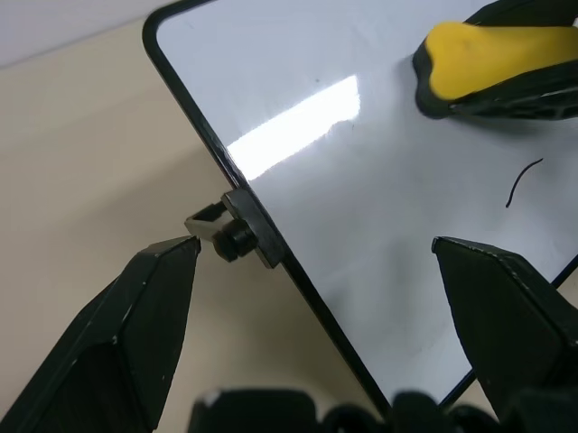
How far into the scene is pixel column 251, row 150, counting from the camera? Roughly 12.7 centimeters.
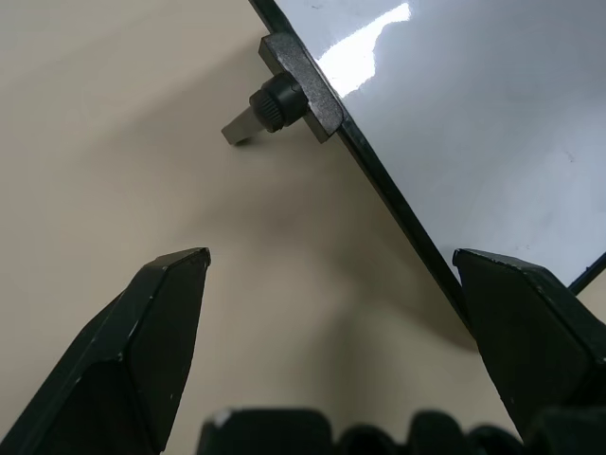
How far into the scene is pixel column 578, row 201, counting from the camera? Roughly 12.4 centimeters.
